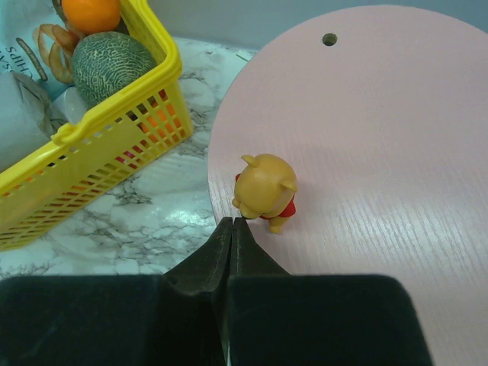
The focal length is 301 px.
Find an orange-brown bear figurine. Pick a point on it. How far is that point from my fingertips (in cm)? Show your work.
Where the fingertips would meet: pixel (233, 224), depth ≈ 14.9 cm
Orange-brown bear figurine: pixel (266, 187), depth ≈ 11.0 cm
Ahead = object depth - fingertip depth = 11.0 - 14.9 = -3.9 cm
Right of the fingertips ≈ 1.4 cm
Down from the fingertips ≈ -1.9 cm
Total distance = √(ahead² + right² + down²) = √((-3.9)² + 1.4² + (-1.9)²) = 4.6 cm
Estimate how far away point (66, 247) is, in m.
0.533
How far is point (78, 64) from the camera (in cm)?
40.0
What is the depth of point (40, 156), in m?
0.311
